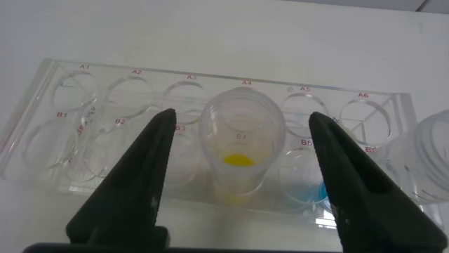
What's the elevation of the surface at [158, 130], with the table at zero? 4.1 in
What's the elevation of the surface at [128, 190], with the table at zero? 4.7 in
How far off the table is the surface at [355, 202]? 4.4 in
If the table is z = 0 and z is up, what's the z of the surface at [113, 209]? 4.8 in
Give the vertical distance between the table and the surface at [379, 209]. 4.7 in
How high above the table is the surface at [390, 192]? 4.6 in
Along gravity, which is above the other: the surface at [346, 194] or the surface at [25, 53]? the surface at [346, 194]
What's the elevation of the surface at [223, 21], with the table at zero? 0.0 in
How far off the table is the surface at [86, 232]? 4.9 in
